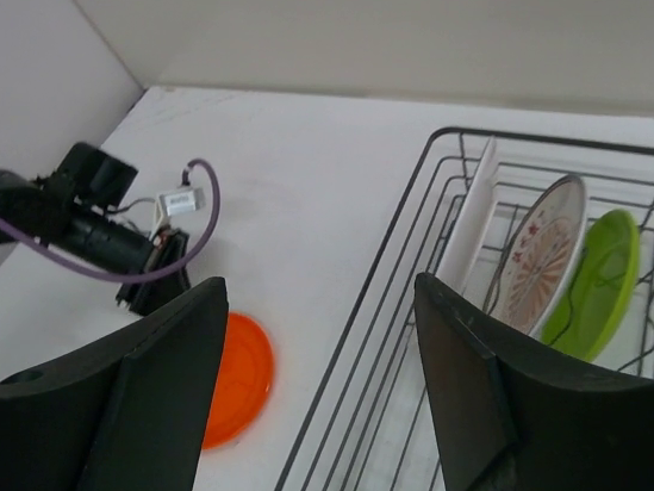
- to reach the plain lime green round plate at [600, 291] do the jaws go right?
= yes
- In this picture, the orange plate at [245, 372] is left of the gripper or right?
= left
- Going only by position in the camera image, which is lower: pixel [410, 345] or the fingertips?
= pixel [410, 345]
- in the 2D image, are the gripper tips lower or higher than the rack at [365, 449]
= higher
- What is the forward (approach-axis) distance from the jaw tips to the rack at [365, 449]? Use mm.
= 39
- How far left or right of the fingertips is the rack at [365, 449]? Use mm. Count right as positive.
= 32
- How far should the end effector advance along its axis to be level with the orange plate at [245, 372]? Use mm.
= 126
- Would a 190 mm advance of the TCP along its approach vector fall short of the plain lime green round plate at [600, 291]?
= no
